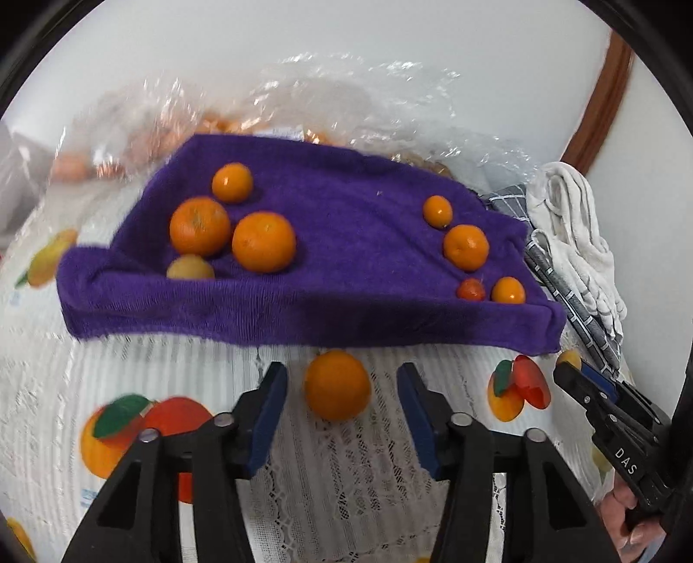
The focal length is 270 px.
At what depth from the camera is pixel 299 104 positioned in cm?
25.1

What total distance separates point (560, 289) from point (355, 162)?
297mm

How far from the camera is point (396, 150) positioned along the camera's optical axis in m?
0.279

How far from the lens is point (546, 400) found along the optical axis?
16.4 cm

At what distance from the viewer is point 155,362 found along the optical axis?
0.366ft

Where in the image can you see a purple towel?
(347, 243)

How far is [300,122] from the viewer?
0.835 feet

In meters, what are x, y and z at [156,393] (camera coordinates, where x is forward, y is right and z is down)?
(0.103, -0.093, 0.046)

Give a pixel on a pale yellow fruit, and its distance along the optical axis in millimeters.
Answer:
[189,267], 121 millimeters

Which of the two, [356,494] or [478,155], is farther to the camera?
[478,155]

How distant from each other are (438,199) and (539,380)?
0.201 metres

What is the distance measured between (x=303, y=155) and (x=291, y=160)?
0.044 feet

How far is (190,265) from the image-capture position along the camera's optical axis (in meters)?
0.122

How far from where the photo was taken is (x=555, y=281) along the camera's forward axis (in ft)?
0.853

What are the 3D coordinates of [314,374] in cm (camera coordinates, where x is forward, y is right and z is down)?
(11.3, -1.2, 3.2)

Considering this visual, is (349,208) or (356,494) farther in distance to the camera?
(349,208)

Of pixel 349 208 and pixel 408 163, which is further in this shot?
pixel 408 163

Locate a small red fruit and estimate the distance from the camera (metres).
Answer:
[471, 289], 0.189 metres

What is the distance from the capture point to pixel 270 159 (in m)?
0.236

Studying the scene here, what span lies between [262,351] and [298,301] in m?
0.038
